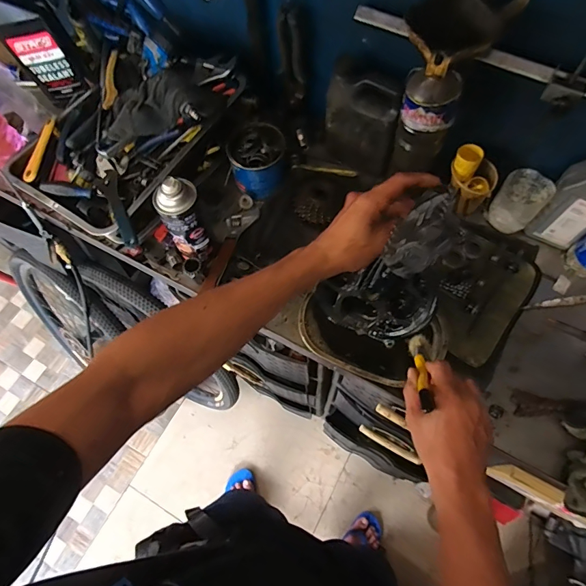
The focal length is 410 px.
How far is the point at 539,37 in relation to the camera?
0.49m

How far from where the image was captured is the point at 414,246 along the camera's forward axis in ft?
1.19

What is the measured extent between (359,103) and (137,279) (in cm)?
84.8

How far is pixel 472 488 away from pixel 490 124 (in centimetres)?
53.6

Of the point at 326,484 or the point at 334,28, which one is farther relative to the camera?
the point at 326,484

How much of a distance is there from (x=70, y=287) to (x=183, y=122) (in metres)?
0.56

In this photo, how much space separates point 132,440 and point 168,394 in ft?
3.77

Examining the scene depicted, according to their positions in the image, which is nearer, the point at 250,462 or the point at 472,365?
the point at 472,365

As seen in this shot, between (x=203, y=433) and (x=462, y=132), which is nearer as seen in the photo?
(x=462, y=132)

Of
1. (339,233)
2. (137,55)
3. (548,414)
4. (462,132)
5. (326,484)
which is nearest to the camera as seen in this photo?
(339,233)

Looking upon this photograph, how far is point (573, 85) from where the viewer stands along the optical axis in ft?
1.64

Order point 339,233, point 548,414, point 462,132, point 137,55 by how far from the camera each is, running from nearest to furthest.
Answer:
point 339,233 → point 548,414 → point 462,132 → point 137,55

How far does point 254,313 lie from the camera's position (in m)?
0.41

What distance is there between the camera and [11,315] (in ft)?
5.45

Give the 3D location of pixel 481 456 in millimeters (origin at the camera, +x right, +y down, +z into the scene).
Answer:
(197, 172, 425)

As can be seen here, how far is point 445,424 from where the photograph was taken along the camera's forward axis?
0.43m

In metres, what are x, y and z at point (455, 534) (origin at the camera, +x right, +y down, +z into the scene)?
(0.156, 0.232, 0.390)

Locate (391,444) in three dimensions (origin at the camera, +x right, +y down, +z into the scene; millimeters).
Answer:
(208, 321, 855)

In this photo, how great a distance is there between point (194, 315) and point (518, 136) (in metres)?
0.57

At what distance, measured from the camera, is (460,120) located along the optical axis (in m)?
0.66

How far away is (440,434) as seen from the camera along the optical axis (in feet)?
1.40

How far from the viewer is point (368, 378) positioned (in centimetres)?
59.0

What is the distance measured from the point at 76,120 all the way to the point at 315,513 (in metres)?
1.25
